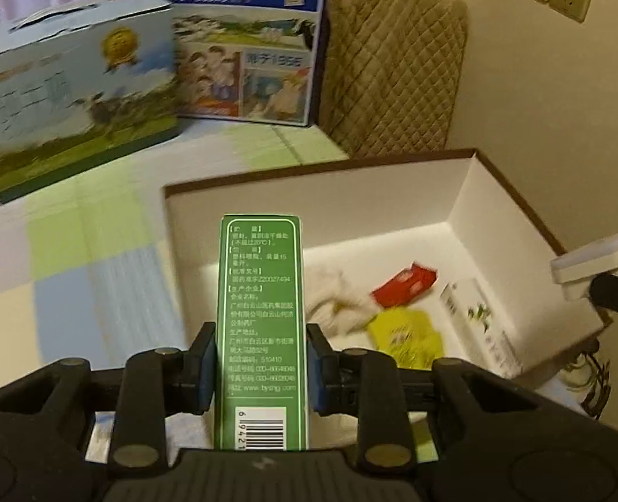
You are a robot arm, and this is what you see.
Prompt: Next, the distance between the open white cardboard box @ (477, 190) and the tall green printed carton @ (263, 299).
(A) 1548 millimetres
(B) 786 millimetres
(C) 203 millimetres
(D) 399 millimetres
Response: (D) 399 millimetres

Prompt: How far are the surface at (344, 6) and the surface at (317, 180) from each other?
(A) 407 millimetres
(B) 95 millimetres
(C) 197 millimetres
(D) 840 millimetres
Response: (A) 407 millimetres

Prompt: How far would I have to move to get from the surface at (573, 142) to the surface at (196, 11) in a straight line?
(A) 1234 millimetres
(B) 742 millimetres
(C) 2052 millimetres
(D) 446 millimetres
Response: (B) 742 millimetres

Prompt: Now determine: the surface at (189, 60) or the tall green printed carton @ (263, 299), which is farther from the camera?
(A) the tall green printed carton @ (263, 299)
(B) the surface at (189, 60)
Response: (B) the surface at (189, 60)

Prompt: Which of the two, the surface at (344, 6) or the surface at (196, 11), is further from the camera?
(A) the surface at (344, 6)
(B) the surface at (196, 11)
Response: (A) the surface at (344, 6)

Prompt: Depth estimate for the open white cardboard box @ (477, 190), please.
(A) 258 millimetres
(B) 1575 millimetres
(C) 472 millimetres
(D) 862 millimetres
Response: (C) 472 millimetres

Prompt: how far is it the surface at (151, 126) to the surface at (189, 60)
(A) 232 millimetres
(B) 111 millimetres
Response: (B) 111 millimetres

